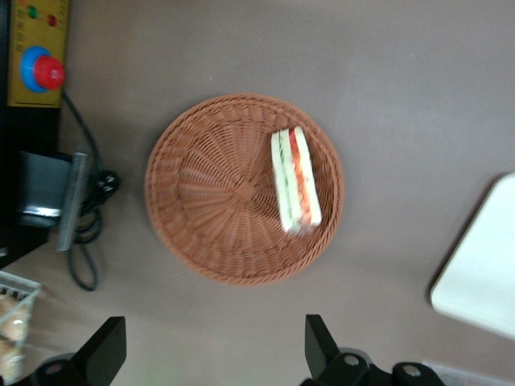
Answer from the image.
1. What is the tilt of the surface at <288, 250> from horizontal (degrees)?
56
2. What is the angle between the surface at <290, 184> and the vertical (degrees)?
46
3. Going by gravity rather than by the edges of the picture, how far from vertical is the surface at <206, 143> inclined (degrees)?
79
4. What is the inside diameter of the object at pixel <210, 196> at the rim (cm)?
27.2
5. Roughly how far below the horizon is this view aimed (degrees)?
76
